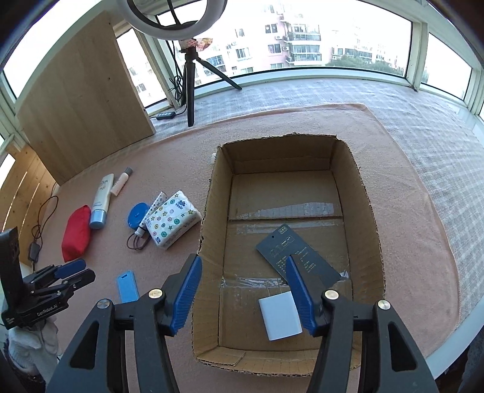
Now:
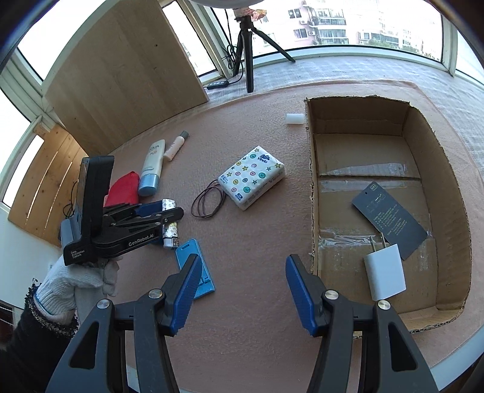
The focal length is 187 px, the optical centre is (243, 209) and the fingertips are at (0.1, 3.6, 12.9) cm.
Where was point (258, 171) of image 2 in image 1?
[174, 217]
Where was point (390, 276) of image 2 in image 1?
[282, 320]
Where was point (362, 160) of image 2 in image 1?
[277, 201]
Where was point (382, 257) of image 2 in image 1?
[274, 302]
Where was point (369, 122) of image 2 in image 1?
[289, 160]
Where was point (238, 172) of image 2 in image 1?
[159, 217]
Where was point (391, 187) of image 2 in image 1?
[305, 228]
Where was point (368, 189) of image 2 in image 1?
[276, 233]
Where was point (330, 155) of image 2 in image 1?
[243, 198]
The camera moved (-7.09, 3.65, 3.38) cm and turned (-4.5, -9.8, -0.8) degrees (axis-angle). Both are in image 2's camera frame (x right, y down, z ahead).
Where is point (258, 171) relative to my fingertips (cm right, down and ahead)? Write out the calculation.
In image 1: (174, 217)
Lens distortion: too large to triangulate
Depth ≈ 22.5 cm
Right of the camera ≈ 1.9 cm
Down from the camera ≈ -4.7 cm
Offset = (right, down, depth) - fingertips = (1.9, -4.7, 22.5) - (0.1, 3.6, 12.9) = (1.8, -8.3, 9.6) cm
If I closed now, would that point be between the fingertips? no
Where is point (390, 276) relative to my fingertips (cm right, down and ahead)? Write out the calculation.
In image 1: (282, 320)
Lens distortion: too large to triangulate
Depth ≈ 12.2 cm
Right of the camera ≈ 13.3 cm
Down from the camera ≈ 6.0 cm
Offset = (right, down, depth) - fingertips = (13.3, 6.0, 12.2) - (0.1, 3.6, 12.9) = (13.2, 2.4, -0.7) cm
If I closed now, would that point be between the fingertips? no
